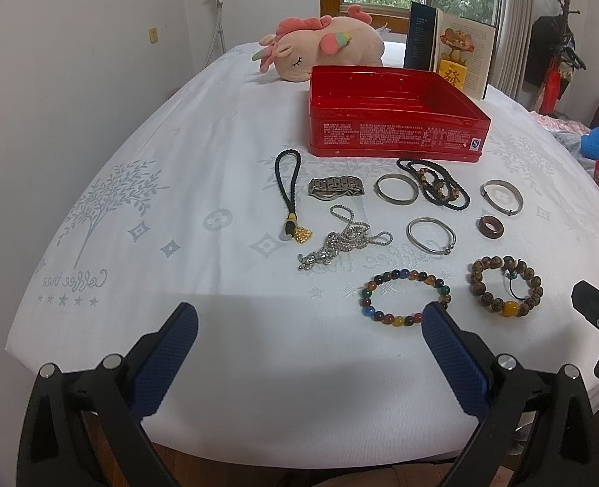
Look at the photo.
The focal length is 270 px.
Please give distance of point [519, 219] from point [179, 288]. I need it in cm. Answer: Estimated: 37.2cm.
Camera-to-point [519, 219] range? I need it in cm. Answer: It's roughly 24.0cm from the lens.
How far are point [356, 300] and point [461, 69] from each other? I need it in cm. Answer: It comes to 58.4cm.
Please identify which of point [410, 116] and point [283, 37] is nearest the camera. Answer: The nearer one is point [410, 116].
